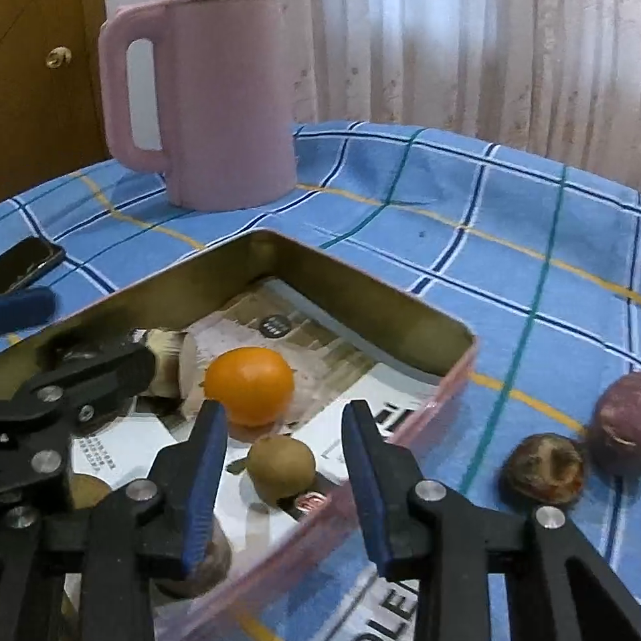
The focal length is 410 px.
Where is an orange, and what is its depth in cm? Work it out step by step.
Location: (251, 381)
Edges: (222, 354), (280, 414)
Apparent size = √((280 - 222)² + (414 - 354)²) = 83 px
Actual size ≈ 3.6 cm
Depth = focal length · actual size / apparent size = 410 · 3.6 / 83 = 17.8 cm
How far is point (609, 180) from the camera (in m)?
0.28
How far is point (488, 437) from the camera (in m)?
0.17
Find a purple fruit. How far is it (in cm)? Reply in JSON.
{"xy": [619, 423], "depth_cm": 12.5}
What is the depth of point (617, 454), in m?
0.12
